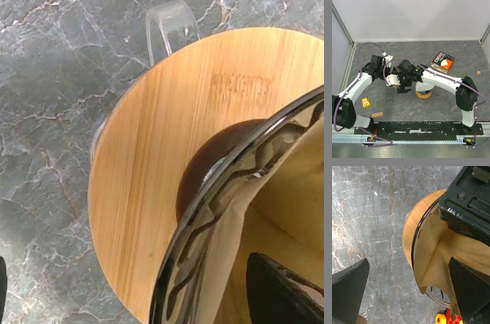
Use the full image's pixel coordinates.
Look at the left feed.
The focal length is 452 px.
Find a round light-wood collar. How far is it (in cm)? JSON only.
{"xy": [150, 156], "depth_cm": 15.3}
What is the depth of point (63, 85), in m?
0.233
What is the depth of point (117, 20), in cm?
23.1
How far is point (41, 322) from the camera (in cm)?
25.9
